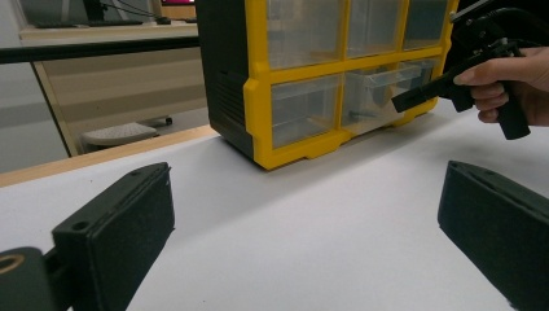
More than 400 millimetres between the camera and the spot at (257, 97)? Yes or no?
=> No.
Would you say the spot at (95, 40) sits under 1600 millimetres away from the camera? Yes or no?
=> Yes.
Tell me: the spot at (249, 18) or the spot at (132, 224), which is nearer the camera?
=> The spot at (132, 224).
